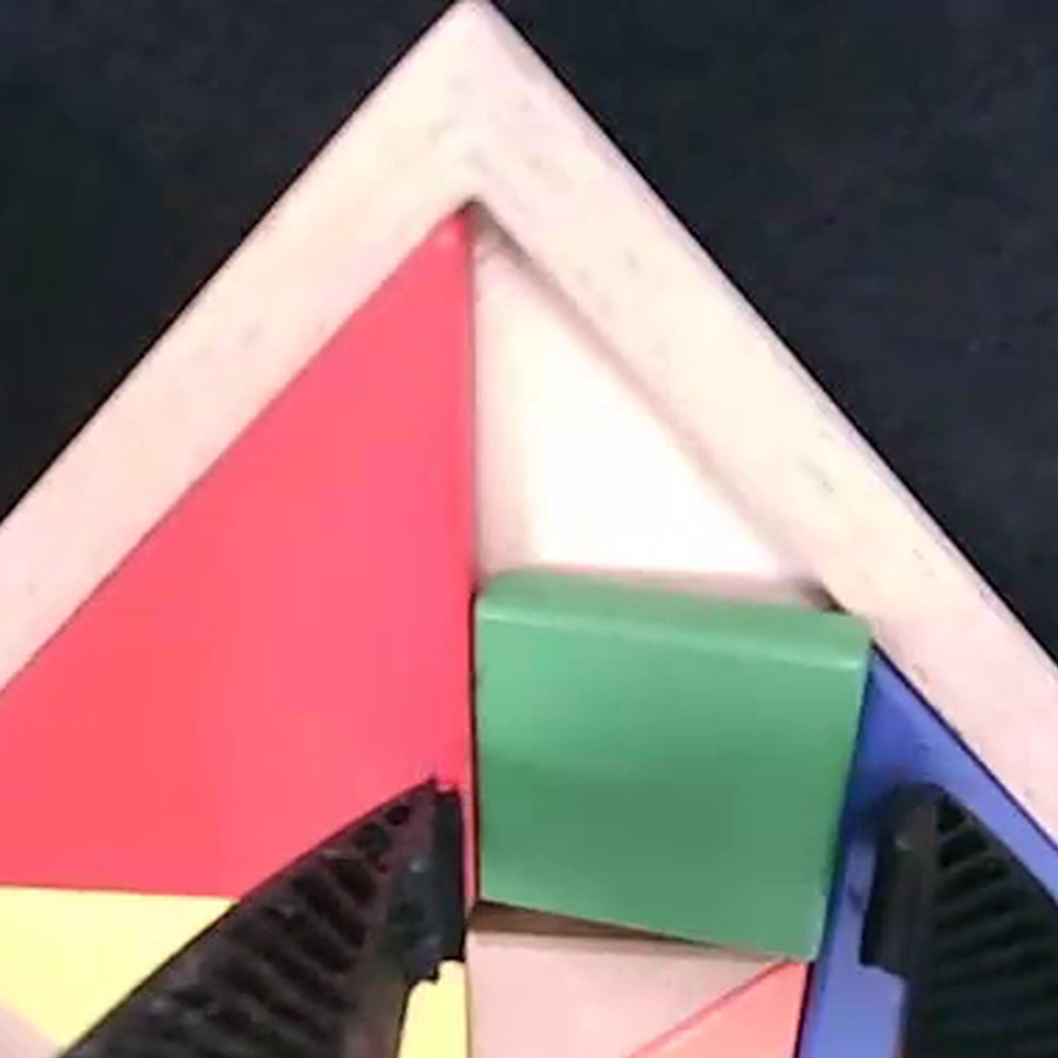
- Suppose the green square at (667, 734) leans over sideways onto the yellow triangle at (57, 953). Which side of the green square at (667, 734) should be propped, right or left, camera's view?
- Left
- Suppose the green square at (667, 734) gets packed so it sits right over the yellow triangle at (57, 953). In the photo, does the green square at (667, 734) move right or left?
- Left
